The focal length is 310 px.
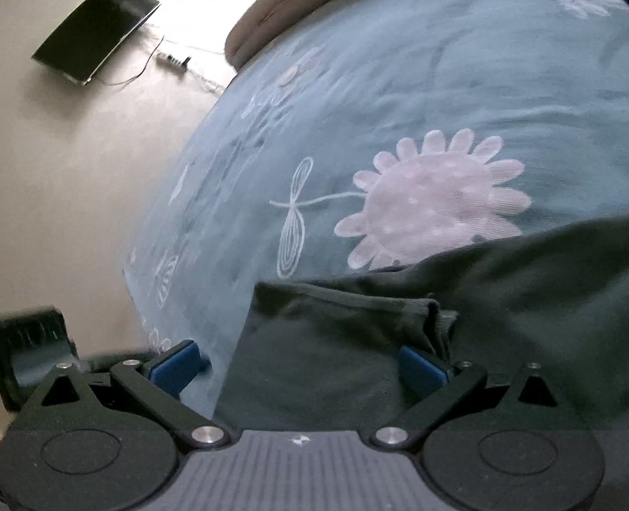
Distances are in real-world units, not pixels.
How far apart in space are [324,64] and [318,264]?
1.239 ft

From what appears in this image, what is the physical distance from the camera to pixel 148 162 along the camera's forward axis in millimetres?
1410

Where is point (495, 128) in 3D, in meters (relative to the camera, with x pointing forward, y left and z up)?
(0.180, -0.127, 0.091)

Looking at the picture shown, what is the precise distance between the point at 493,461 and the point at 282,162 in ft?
1.206

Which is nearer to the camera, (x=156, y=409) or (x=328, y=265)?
(x=156, y=409)

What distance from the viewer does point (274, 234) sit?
310 millimetres

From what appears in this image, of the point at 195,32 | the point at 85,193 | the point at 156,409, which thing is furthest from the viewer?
the point at 195,32

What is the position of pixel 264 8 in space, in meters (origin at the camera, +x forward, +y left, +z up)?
(0.851, 0.166, 0.898)

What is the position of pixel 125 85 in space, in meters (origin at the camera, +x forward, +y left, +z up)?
(1.257, 0.993, 0.928)

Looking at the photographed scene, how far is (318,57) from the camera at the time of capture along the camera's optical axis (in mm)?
480

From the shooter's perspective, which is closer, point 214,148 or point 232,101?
point 214,148

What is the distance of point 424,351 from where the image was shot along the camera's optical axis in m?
0.121

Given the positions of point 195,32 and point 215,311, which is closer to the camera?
point 215,311

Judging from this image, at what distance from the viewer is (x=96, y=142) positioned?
1.215 meters

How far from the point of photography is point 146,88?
1.337 m

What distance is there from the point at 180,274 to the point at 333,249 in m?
0.334

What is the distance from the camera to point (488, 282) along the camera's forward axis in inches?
5.11

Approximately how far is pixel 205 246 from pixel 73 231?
1266mm

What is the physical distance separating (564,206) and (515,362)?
0.090m

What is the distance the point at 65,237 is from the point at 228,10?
5.592ft

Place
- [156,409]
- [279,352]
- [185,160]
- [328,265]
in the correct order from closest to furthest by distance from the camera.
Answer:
[156,409], [279,352], [328,265], [185,160]

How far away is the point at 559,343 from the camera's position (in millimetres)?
93

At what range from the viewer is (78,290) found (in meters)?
1.222
